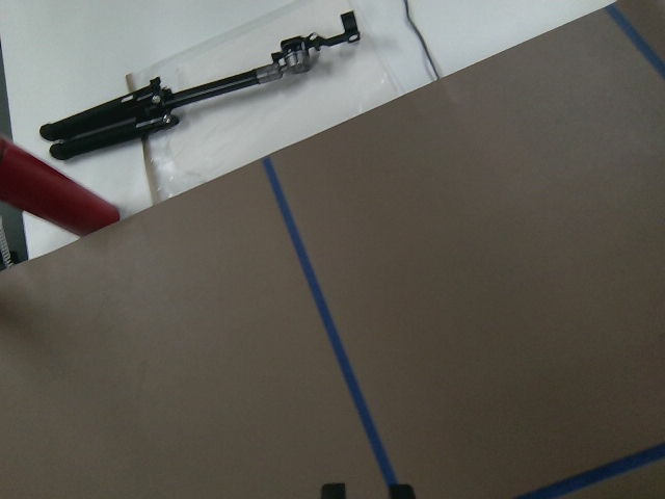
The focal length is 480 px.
Find out if point (191, 442) is farther than 60 centimetres from the camera
Yes or no?

no

Which sits further from the lens, point (74, 70) or point (583, 417)? Tell me briefly.

The farther one is point (74, 70).

please estimate depth for point (124, 174)
Tell me briefly.

About 69.7 centimetres.

